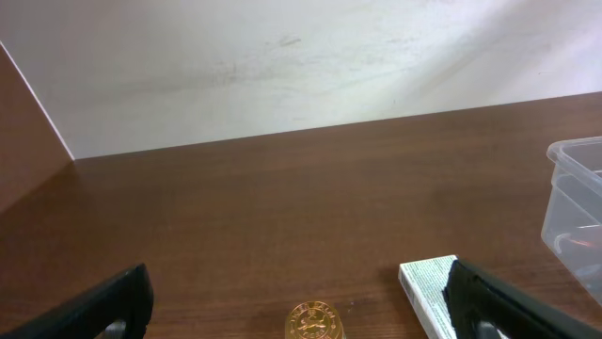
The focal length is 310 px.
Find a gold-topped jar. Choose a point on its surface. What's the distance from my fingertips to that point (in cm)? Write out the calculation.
Where the fingertips would meet: pixel (299, 278), depth ≈ 9.5 cm
Gold-topped jar: pixel (312, 319), depth ≈ 20.7 cm
Forward = object depth - fingertip depth = 20.7 - 9.5 = 11.2 cm
Right of the fingertips ≈ 0.8 cm
Down from the fingertips ≈ 6.8 cm
Straight-line distance = √(forward² + right² + down²) = √(11.2² + 0.8² + 6.8²) = 13.1 cm
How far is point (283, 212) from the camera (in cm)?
40.0
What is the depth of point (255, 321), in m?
0.270
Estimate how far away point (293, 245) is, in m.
0.346
